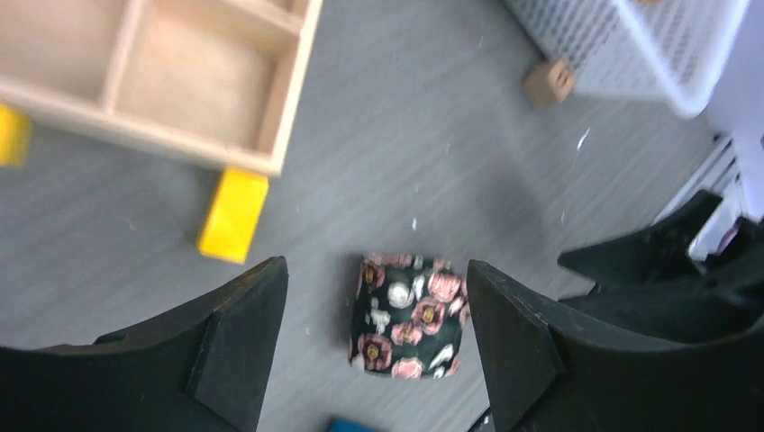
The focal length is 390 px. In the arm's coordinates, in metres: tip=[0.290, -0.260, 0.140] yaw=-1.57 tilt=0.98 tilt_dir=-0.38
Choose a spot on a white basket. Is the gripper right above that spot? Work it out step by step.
White basket: pixel (645, 51)
Where the gripper would land: (281, 245)
Gap right in the picture ≈ 0.239 m
Gap up in the picture ≈ 0.142 m
Picture right, in the arm's axes = (cos(yaw), sin(yaw)) = (cos(-1.57), sin(-1.57)) = (0.001, -1.000)
Picture up, in the arm's axes = (-sin(yaw), cos(yaw)) = (1.000, 0.001)
Move = gap right × picture right + gap up × picture up = 0.239 × (0.001, -1.000) + 0.142 × (1.000, 0.001) = (0.142, -0.239) m
New position = tip + move = (0.290, -0.260) + (0.142, -0.239) = (0.432, -0.499) m
Distance to move = √(0.142² + (-0.239)²) = 0.278 m
Lined up (within 0.02 m)? 0.278 ≥ 0.02, so no
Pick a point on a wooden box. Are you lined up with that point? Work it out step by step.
Wooden box: pixel (168, 76)
Where the gripper would land: (281, 245)
Gap right in the picture ≈ -0.068 m
Gap up in the picture ≈ 0.100 m
Picture right, in the arm's axes = (cos(yaw), sin(yaw)) = (cos(-1.57), sin(-1.57)) = (0.001, -1.000)
Picture up, in the arm's axes = (-sin(yaw), cos(yaw)) = (1.000, 0.001)
Move = gap right × picture right + gap up × picture up = -0.068 × (0.001, -1.000) + 0.100 × (1.000, 0.001) = (0.100, 0.068) m
New position = tip + move = (0.290, -0.260) + (0.100, 0.068) = (0.390, -0.192) m
Distance to move = √(0.100² + 0.068²) = 0.121 m
Lined up (within 0.02 m)? 0.121 ≥ 0.02, so no
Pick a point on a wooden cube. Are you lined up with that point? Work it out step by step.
Wooden cube: pixel (550, 80)
Where the gripper would land: (281, 245)
Gap right in the picture ≈ 0.231 m
Gap up in the picture ≈ 0.143 m
Picture right, in the arm's axes = (cos(yaw), sin(yaw)) = (cos(-1.57), sin(-1.57)) = (0.001, -1.000)
Picture up, in the arm's axes = (-sin(yaw), cos(yaw)) = (1.000, 0.001)
Move = gap right × picture right + gap up × picture up = 0.231 × (0.001, -1.000) + 0.143 × (1.000, 0.001) = (0.143, -0.231) m
New position = tip + move = (0.290, -0.260) + (0.143, -0.231) = (0.433, -0.491) m
Distance to move = √(0.143² + (-0.231)²) = 0.272 m
Lined up (within 0.02 m)? 0.272 ≥ 0.02, so no
